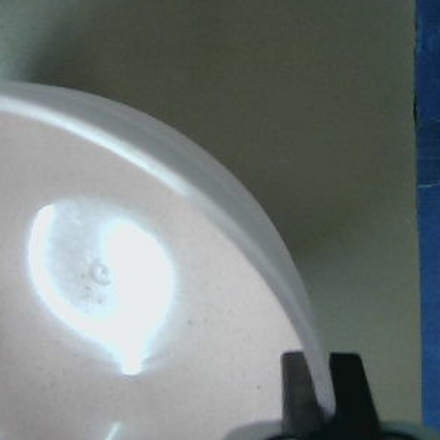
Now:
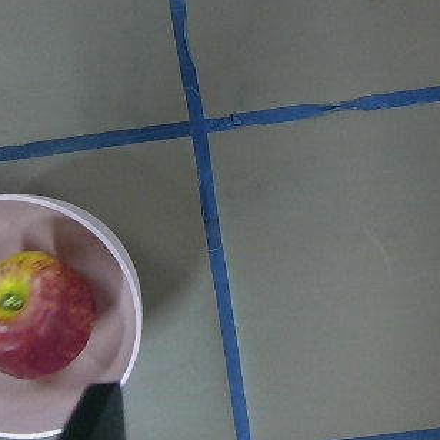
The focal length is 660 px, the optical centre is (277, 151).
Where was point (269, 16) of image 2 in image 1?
out of view
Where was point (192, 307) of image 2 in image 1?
[370, 285]
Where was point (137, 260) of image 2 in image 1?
[272, 195]
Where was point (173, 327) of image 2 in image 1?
[331, 315]
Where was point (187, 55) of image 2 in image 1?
out of view
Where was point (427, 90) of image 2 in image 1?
out of view
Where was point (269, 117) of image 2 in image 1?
out of view
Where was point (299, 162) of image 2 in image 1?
out of view
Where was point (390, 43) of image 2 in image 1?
out of view
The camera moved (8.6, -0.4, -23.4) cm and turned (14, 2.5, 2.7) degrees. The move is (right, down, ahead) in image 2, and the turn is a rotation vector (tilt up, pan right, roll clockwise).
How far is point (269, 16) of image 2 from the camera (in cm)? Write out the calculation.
In image 1: out of view, so can't triangulate
Depth: about 42.7 cm
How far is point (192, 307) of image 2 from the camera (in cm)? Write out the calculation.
In image 1: (370, 285)
Lens distortion: small
With the camera's turn undone = (370, 285) rotated by (-14, -2.5, -2.7) degrees = (358, 460)
Shift in x = 358 - 192 = 166 px
Pixels from centre = 358 - 277 = 81 px
Depth = (focal length * move right - pixels from centre * move ahead) / shift = (660 * 8.6 - 81 * (-23.4)) / 166 = (5676 - (-1895.4)) / 166 = 7571.4 / 166 = 45.6 cm
